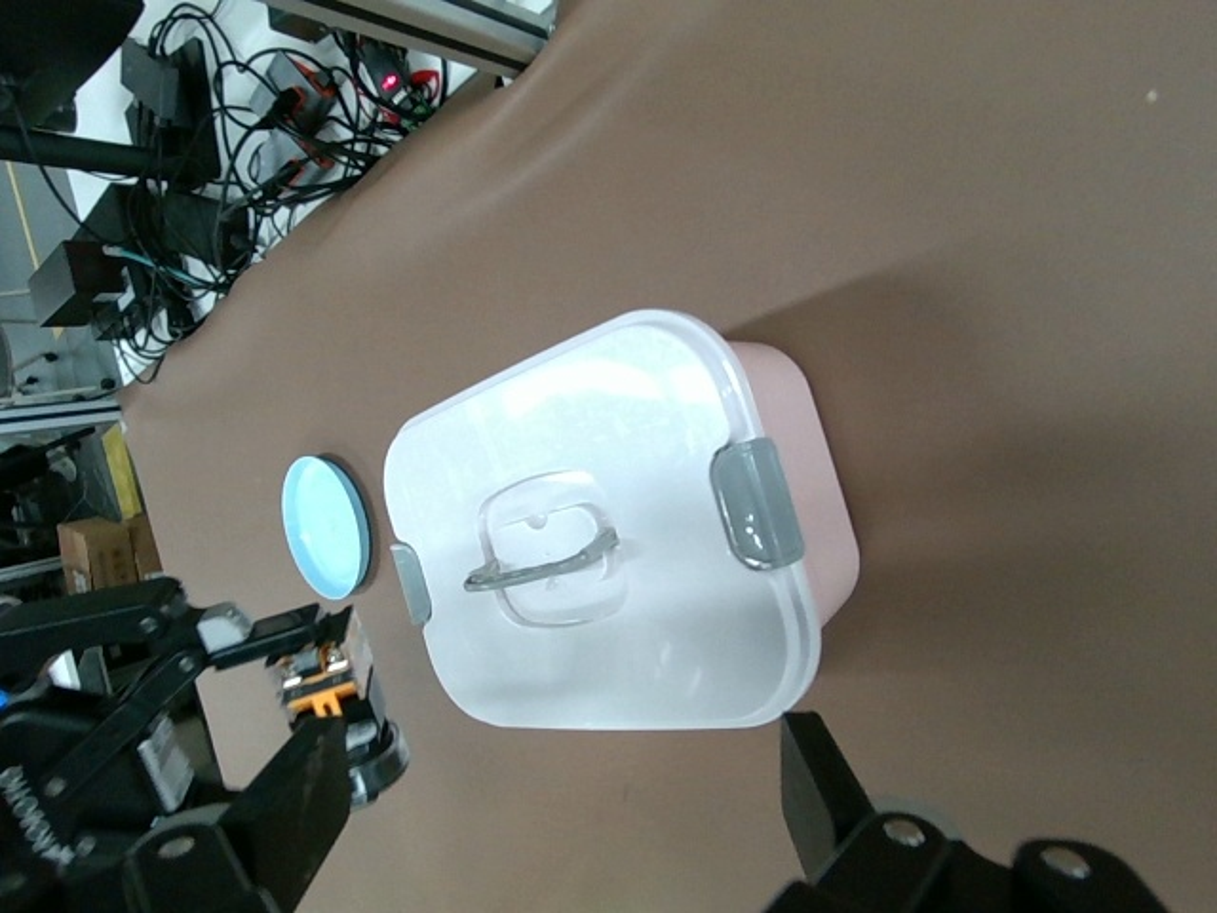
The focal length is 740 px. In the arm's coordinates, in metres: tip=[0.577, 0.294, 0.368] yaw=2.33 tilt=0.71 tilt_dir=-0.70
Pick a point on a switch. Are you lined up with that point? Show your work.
Switch: pixel (326, 683)
Spot straight below the gripper: (988, 465)
Offset right in the image ≈ -0.129 m
Offset up in the image ≈ -0.037 m
Image right, in the arm's axes = (cos(yaw), sin(yaw)) = (cos(2.33), sin(2.33)) = (-0.688, 0.725)
Image up, in the arm's axes = (-sin(yaw), cos(yaw)) = (-0.725, -0.688)
Move = offset right × image right + offset up × image up = -0.129 × (-0.688, 0.725) + (-0.037) × (-0.725, -0.688) = (0.116, -0.068) m
Target = tip + move = (0.577, 0.294) + (0.116, -0.068) = (0.693, 0.226) m
Length of the move = √(0.116² + (-0.068)²) = 0.134 m
Lined up (within 0.02 m)? 0.134 ≥ 0.02, so no
